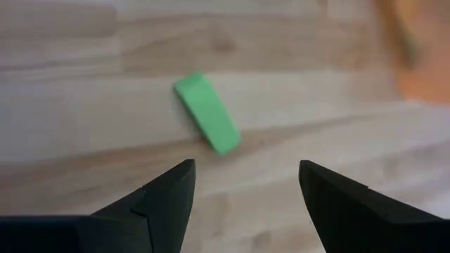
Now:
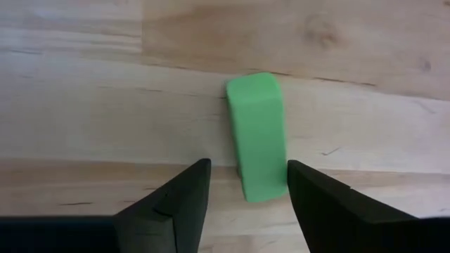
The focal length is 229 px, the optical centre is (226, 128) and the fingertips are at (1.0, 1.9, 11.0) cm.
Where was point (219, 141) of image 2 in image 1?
[180, 121]
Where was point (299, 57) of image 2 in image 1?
[213, 60]
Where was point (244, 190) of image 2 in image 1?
[213, 146]
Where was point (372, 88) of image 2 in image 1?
[263, 72]
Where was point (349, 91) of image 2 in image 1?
[250, 76]
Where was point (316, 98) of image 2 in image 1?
[231, 84]
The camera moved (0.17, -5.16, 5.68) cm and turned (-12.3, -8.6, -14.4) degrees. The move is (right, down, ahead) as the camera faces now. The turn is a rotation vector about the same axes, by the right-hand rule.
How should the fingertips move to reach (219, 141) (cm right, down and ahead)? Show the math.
Same point in image 1: (180, 121)
Lens distortion: small
Corrected for the turn = (180, 121) rotated by (12.3, 8.6, 14.4) degrees = (223, 64)
Shift in y = 64 − 141 = -77 px
Pixels from centre = 64 − 128 = -64 px
Depth = (focal length × move down − pixels from centre × move ahead) / shift = (229 × (-5.16) − (-64) × 5.68) / (-77) = (-1181.64 − (-363.52)) / (-77) = -818.12 / (-77) = 10.6 cm
Right of the camera = (x − centre x) × depth / focal length = (219 − 226) × 10.6 / 229 = -0.3 cm
Down from the camera = (y − centre y) × depth / focal length = (141 − 128) × 10.6 / 229 = 0.6 cm
Offset = (right, down, depth) − fingertips = (-0.3, 0.6, 10.6) − (1.0, 1.9, 11.0) = (-1.3, -1.3, -0.4) cm
Between the fingers? maybe
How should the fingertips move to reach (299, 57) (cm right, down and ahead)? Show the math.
Same point in image 1: (213, 60)
Lens distortion: small
Corrected for the turn = (213, 60) rotated by (12.3, 8.6, 14.4) degrees = (273, 5)
Shift in y = 5 − 57 = -52 px
Pixels from centre = 5 − 128 = -123 px
Depth = (focal length × move down − pixels from centre × move ahead) / shift = (229 × (-5.16) − (-123) × 5.68) / (-52) = (-1181.64 − (-698.64)) / (-52) = -483 / (-52) = 9.3 cm
Right of the camera = (x − centre x) × depth / focal length = (299 − 226) × 9.3 / 229 = 3.0 cm
Down from the camera = (y − centre y) × depth / focal length = (57 − 128) × 9.3 / 229 = -2.9 cm
Offset = (right, down, depth) − fingertips = (3.0, -2.9, 9.3) − (1.0, 1.9, 11.0) = (2.0, -4.8, -1.7) cm
Between the fingers? no
